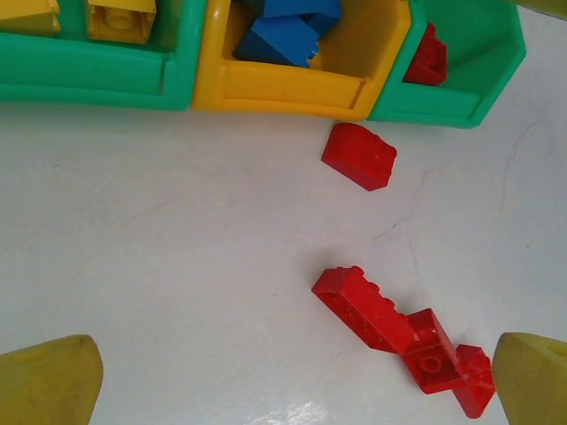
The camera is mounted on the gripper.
Q: Locate any containers and estimate the distance from the camera (millimetres). Answer in JSON.
A: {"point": [279, 89], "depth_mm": 223}
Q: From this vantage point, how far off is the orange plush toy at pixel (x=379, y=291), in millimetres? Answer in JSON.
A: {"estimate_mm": null}
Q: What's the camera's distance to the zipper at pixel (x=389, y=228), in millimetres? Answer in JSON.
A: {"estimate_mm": null}
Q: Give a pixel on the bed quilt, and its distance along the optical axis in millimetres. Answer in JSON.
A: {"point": null, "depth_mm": null}
Q: Give the pixel coordinates of any legos. Answer in JSON.
A: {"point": [359, 155]}
Q: Locate the table with one point. Answer in JSON.
A: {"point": [170, 219]}
